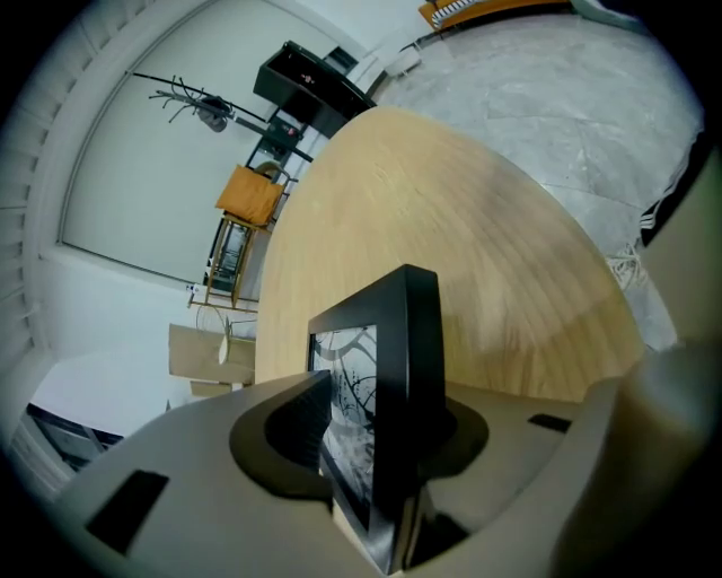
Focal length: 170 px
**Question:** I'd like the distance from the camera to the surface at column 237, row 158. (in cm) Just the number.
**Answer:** 118.6

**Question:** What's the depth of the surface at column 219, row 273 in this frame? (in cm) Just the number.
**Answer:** 167.8

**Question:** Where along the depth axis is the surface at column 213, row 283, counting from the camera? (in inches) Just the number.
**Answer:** 60.5

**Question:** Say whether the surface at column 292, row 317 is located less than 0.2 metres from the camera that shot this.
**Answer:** no

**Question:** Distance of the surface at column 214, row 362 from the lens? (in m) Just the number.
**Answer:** 1.422

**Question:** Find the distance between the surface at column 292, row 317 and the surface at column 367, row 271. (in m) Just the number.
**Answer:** 0.158

